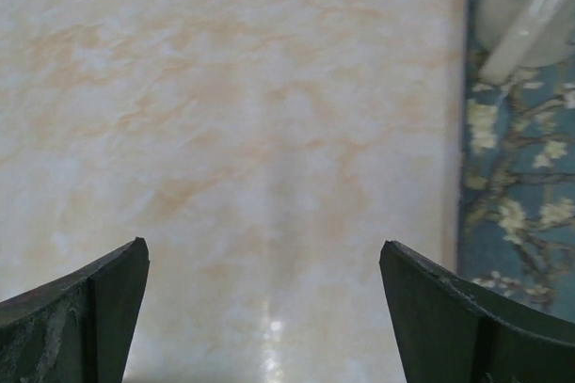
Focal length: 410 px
I need to line up with the mug at (545,2). How far sideways?
A. right: 18.0 centimeters
B. left: 18.0 centimeters
Answer: A
What depth does the camera see the mug at (545,2) at?
A. 26.2 centimeters
B. 43.4 centimeters
Answer: A
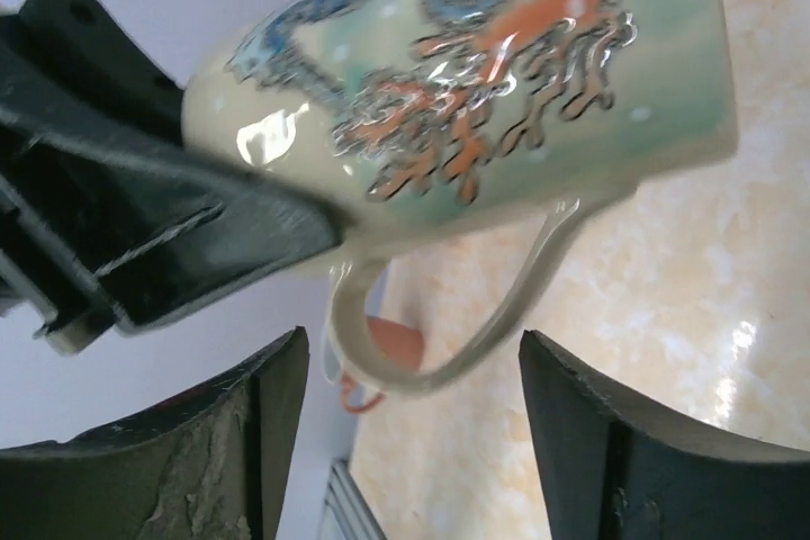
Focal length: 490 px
I need to line up with the mug at (458,115). How far sideways? In cm, please.
Answer: right: 1.1 centimeters
What depth does the camera see the mug at (458,115) at?
A. 6.8 centimeters
B. 11.2 centimeters
C. 4.2 centimeters
D. 18.4 centimeters
Answer: B
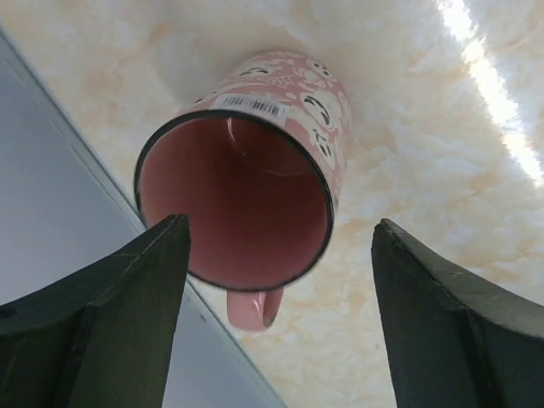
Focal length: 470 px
I need to line up with the pink mug. How far sideways?
A. right: 2.3 centimeters
B. left: 2.3 centimeters
Answer: B
What depth does the camera see the white barcode label at?
A. 9.7 centimeters
B. 18.0 centimeters
C. 33.6 centimeters
Answer: B
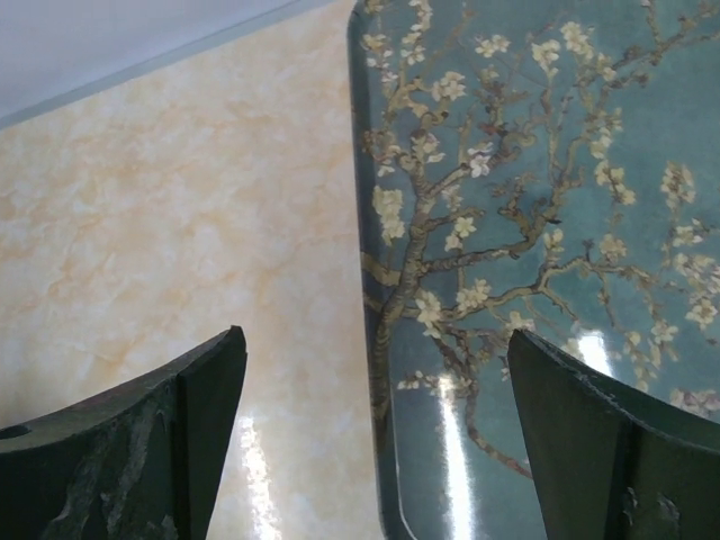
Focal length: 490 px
I need to line up with the blue floral tray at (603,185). How far sideways?
A. right: 15.3 centimeters
B. left: 15.3 centimeters
Answer: A
What depth does the camera see the blue floral tray at?
A. 33.7 centimeters
B. 22.8 centimeters
Answer: A
